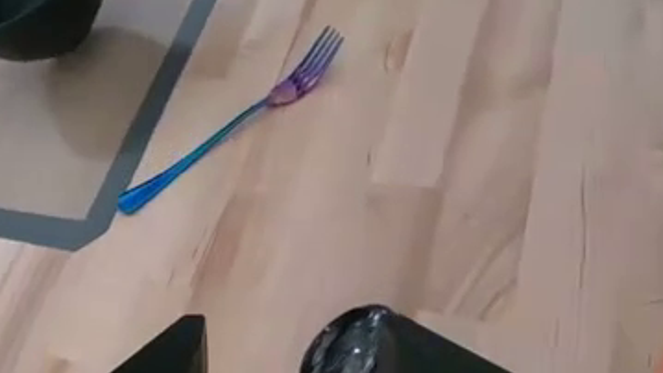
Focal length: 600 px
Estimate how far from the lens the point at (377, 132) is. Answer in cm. 41.4
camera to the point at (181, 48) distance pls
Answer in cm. 51.6
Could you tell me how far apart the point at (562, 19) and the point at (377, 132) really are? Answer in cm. 14.4
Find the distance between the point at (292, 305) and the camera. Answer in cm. 35.4
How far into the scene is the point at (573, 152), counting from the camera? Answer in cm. 37.3
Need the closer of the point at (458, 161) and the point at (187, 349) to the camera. point at (187, 349)
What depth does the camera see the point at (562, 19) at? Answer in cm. 43.4
